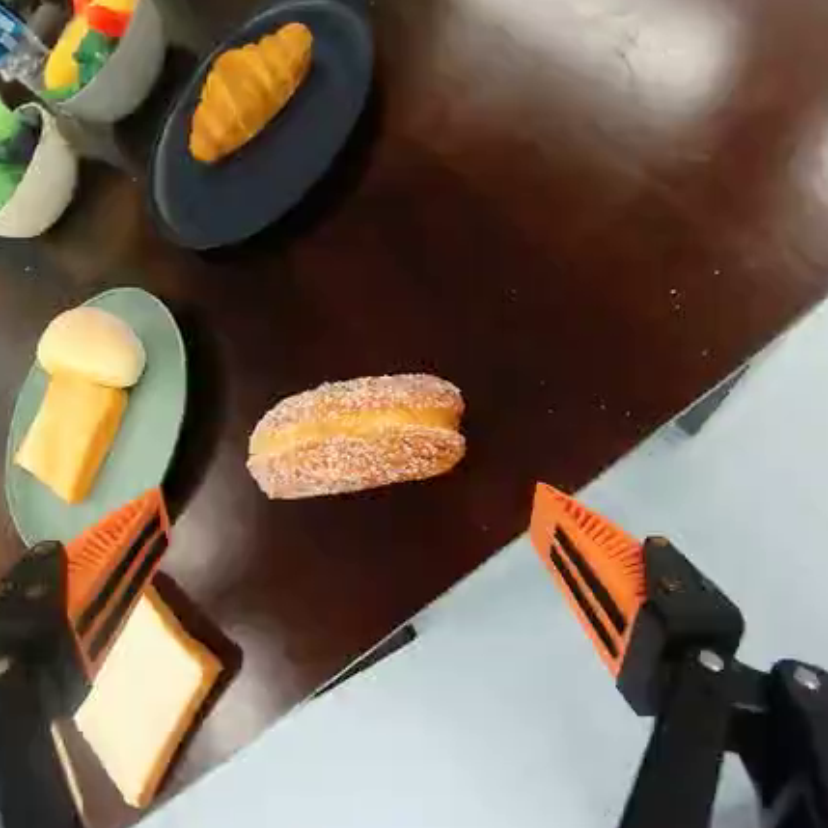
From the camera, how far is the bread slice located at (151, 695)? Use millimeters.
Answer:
297 mm.
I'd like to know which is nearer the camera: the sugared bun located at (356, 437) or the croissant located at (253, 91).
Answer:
The sugared bun.
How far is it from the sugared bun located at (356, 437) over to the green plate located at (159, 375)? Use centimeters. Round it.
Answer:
24 cm.
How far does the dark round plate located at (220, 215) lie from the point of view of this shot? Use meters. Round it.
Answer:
0.40 m.
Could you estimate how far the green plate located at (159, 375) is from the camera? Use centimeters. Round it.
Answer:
39 cm.
